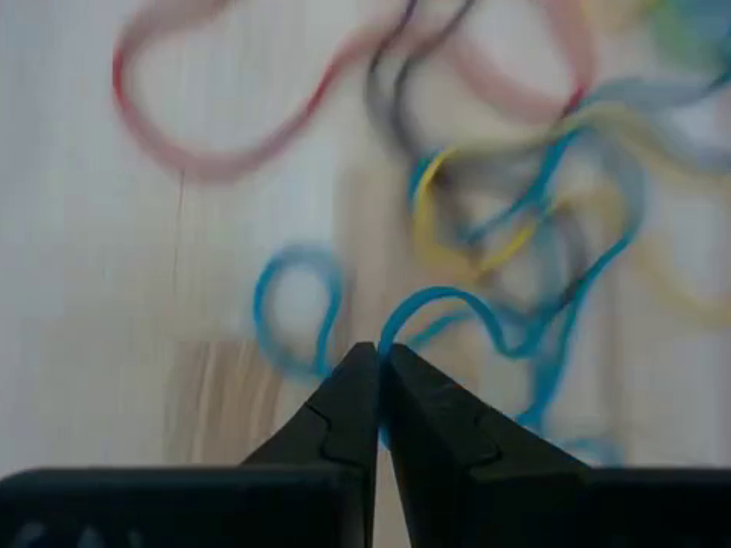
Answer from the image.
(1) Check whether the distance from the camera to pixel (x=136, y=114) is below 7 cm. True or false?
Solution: false
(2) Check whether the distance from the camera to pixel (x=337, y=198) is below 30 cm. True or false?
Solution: true
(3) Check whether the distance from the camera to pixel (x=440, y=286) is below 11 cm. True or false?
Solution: false
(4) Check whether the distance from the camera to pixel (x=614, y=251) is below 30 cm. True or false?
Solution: true
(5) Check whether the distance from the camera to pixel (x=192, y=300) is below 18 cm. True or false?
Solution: true
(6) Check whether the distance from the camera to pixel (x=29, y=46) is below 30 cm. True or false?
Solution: true
